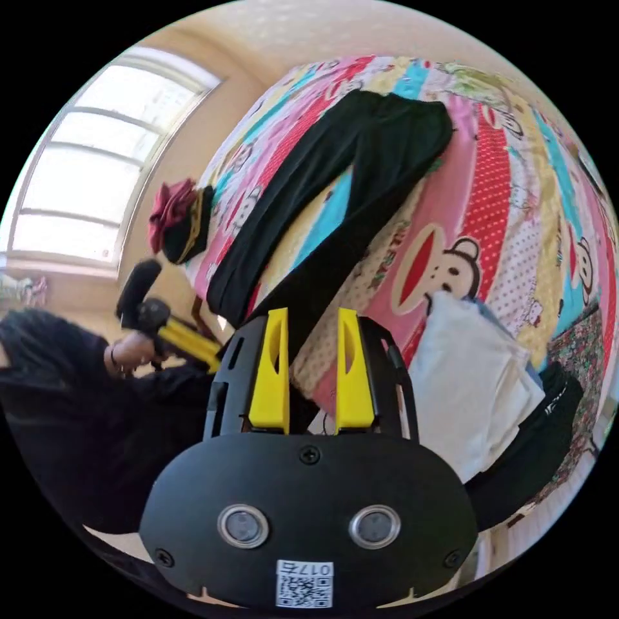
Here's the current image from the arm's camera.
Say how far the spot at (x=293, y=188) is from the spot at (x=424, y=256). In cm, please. Looks like 40.3 cm.
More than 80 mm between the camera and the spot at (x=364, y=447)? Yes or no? No.
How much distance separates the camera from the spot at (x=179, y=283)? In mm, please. Maybe 1703 mm.
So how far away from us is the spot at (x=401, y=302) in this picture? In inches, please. The depth is 12.6 in.
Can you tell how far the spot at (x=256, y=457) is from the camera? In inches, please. It's 1.7 in away.
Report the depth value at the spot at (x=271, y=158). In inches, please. 20.3 in or so.
